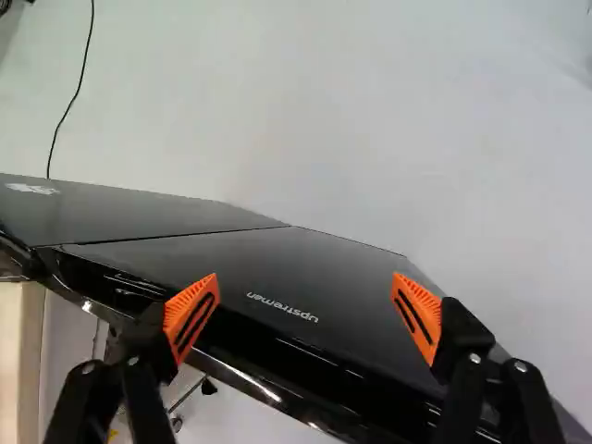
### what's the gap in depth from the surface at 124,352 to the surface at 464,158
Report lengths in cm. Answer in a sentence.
From the viewpoint, the surface at 464,158 is farther than the surface at 124,352 by approximately 69.8 cm.

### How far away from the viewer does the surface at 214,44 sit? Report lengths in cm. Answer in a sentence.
Measured from the camera, the surface at 214,44 is 106.0 cm away.

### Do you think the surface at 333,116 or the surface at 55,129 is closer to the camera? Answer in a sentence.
Between the surface at 333,116 and the surface at 55,129, the one closer to the camera is the surface at 333,116.

